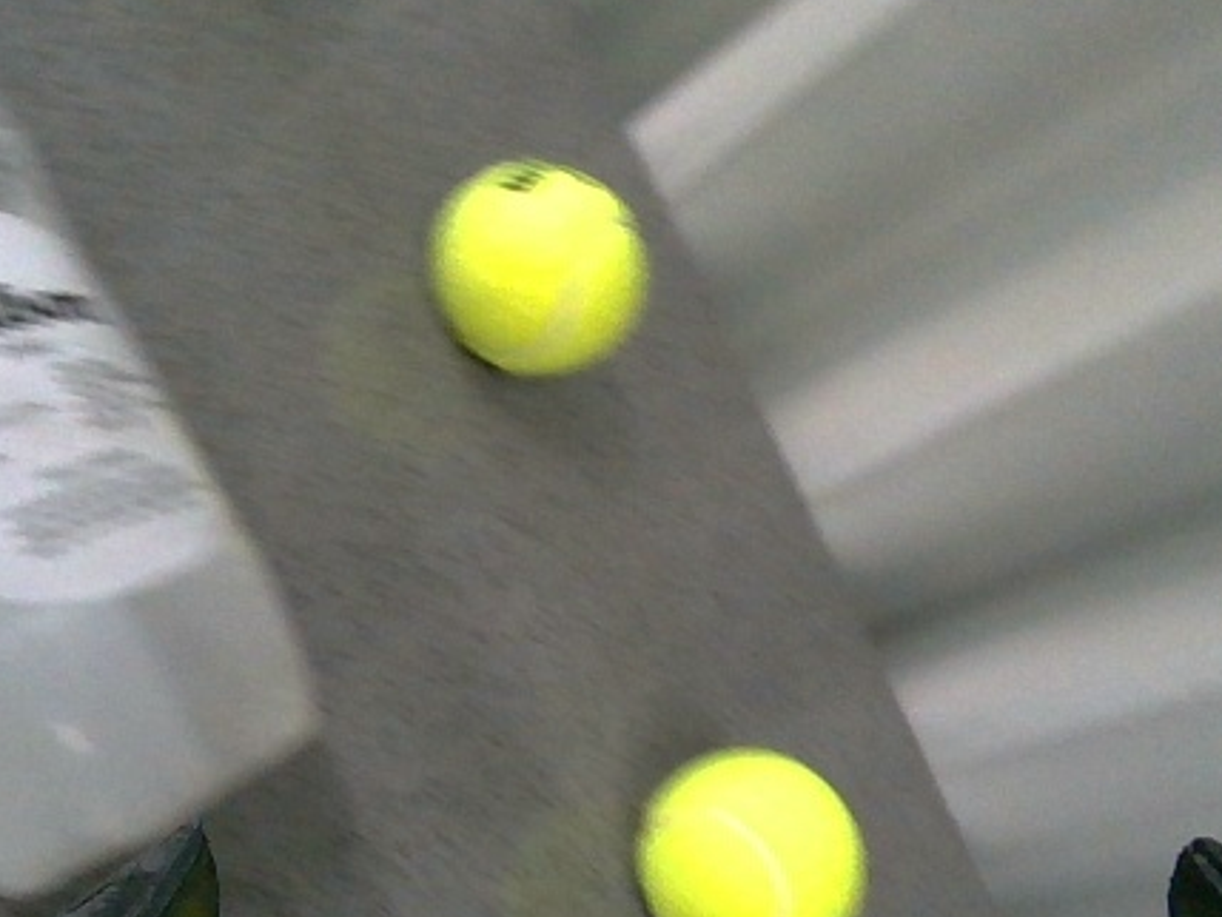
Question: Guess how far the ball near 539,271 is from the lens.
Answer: Depth: 35.8cm.

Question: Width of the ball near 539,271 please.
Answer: Probably around 6.9cm.

